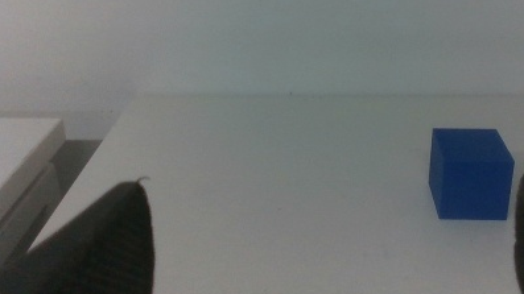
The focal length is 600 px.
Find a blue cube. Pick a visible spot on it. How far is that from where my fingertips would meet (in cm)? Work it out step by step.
Where the fingertips would meet: pixel (333, 221), depth ≈ 11.9 cm
Blue cube: pixel (470, 169), depth ≈ 43.3 cm
Ahead = object depth - fingertip depth = 43.3 - 11.9 = 31.4 cm
Right of the fingertips ≈ 11.0 cm
Down from the fingertips ≈ 4.4 cm
Distance = √(ahead² + right² + down²) = √(31.4² + 11.0² + 4.4²) = 33.6 cm
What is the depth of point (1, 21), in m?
0.62
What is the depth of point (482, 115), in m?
0.61
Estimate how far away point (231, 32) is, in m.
0.63
